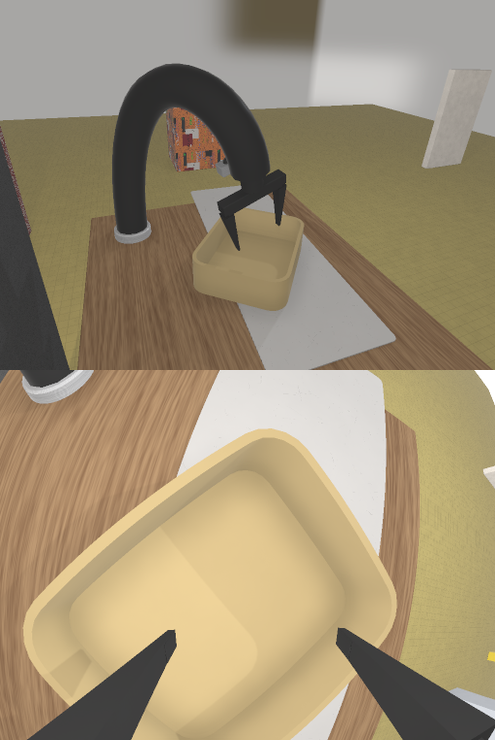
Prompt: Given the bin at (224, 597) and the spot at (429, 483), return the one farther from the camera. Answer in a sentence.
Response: Checking the bin at (224, 597) against the spot at (429, 483), the farther from the camera turns out to be the spot at (429, 483).

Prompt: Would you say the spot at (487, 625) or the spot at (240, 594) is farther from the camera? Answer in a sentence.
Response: In this photo, of the spot at (487, 625) and the spot at (240, 594), the more distant one is the spot at (487, 625).

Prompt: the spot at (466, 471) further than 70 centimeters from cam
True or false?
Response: True

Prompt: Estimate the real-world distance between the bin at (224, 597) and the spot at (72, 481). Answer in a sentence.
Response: The estimated distance from the spot at (72, 481) to the bin at (224, 597) is 18.0 centimeters.

